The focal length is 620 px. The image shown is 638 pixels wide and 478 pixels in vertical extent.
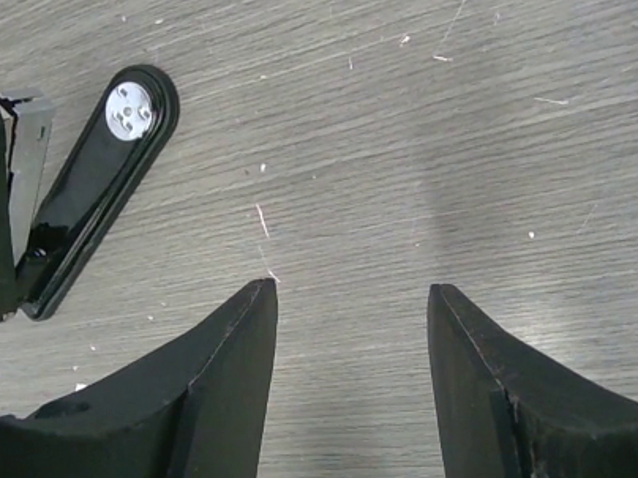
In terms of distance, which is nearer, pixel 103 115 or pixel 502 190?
pixel 502 190

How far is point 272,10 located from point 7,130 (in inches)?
4.81

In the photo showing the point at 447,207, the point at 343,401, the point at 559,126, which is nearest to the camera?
the point at 559,126

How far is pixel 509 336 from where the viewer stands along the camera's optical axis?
104 millimetres

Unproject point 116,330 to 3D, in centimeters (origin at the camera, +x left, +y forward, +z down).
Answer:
(10.8, 34.0, 4.9)

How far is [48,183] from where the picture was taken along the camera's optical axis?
347 mm

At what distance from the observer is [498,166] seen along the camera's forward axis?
0.247 metres

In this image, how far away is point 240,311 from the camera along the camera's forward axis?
121 mm

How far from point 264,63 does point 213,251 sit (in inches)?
3.68

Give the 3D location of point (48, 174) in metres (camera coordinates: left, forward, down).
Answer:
(0.147, 0.346, -0.036)

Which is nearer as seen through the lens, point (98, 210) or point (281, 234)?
point (281, 234)

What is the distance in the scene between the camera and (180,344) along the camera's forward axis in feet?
0.341

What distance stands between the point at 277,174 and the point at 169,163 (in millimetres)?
60

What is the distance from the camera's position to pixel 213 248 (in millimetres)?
308

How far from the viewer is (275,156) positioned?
288 mm

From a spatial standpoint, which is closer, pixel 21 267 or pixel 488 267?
pixel 488 267

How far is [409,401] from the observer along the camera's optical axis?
275 millimetres

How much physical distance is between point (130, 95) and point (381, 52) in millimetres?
126

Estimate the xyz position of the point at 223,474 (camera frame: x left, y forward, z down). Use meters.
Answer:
(0.014, 0.096, 0.036)

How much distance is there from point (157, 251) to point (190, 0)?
0.125m

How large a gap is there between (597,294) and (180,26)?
0.225 m

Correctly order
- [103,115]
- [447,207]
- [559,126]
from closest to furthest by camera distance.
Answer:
[559,126], [447,207], [103,115]

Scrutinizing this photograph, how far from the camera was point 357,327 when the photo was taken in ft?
0.922
